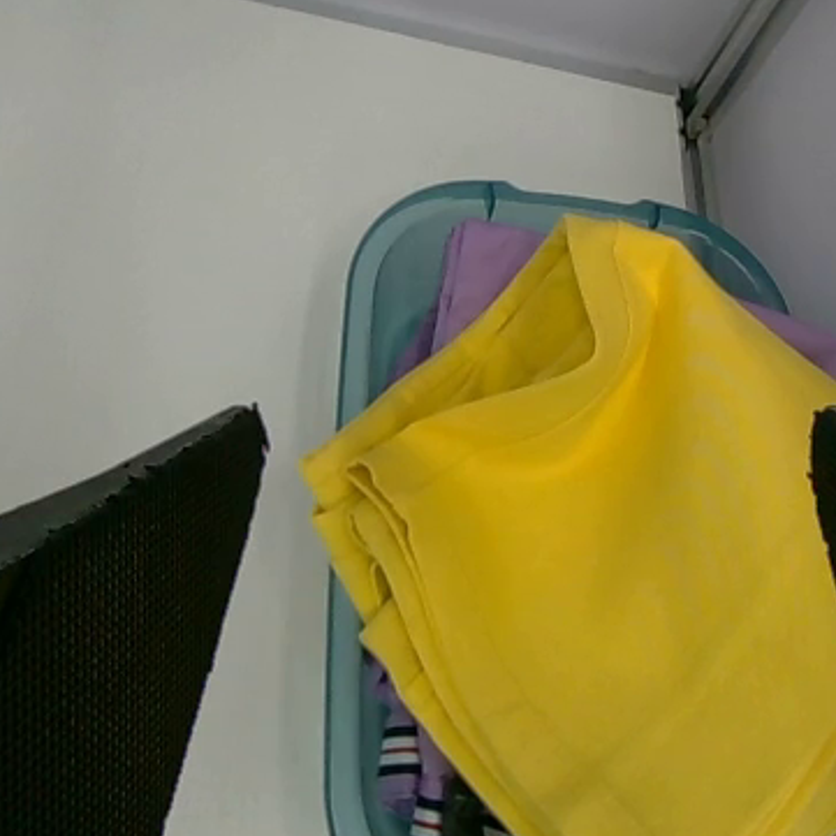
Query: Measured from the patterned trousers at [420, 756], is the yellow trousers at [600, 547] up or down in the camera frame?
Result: Up
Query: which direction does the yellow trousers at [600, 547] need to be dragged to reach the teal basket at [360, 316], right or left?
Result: Left
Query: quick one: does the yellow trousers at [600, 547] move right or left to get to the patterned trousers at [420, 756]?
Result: Left
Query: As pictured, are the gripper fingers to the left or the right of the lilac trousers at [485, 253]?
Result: Right
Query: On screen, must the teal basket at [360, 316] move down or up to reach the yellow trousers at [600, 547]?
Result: Down
